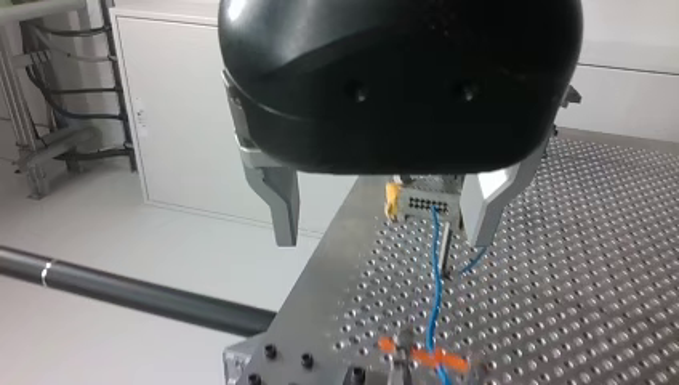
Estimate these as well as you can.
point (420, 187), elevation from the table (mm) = 128
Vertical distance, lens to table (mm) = 296
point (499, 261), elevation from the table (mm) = 0
